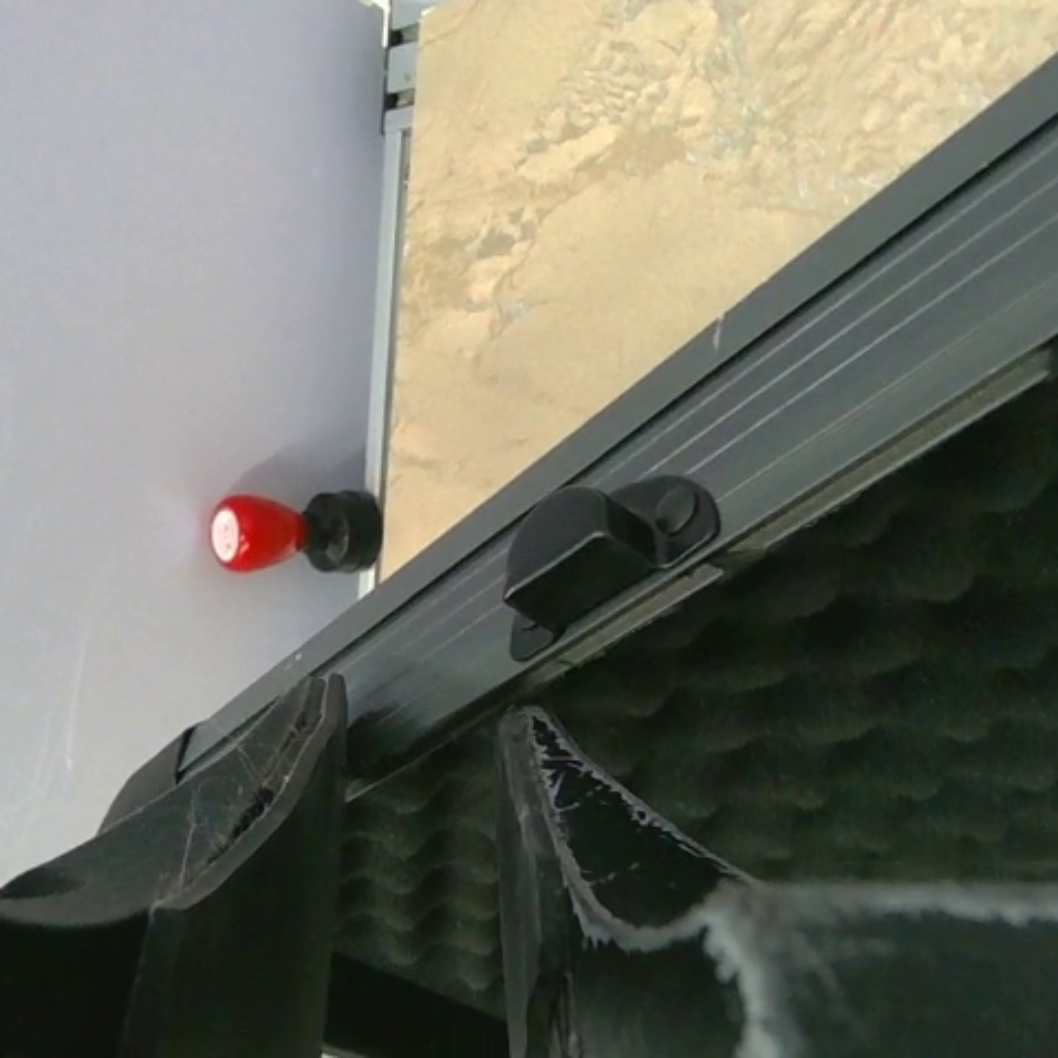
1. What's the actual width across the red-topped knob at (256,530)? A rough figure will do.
about 4 centimeters
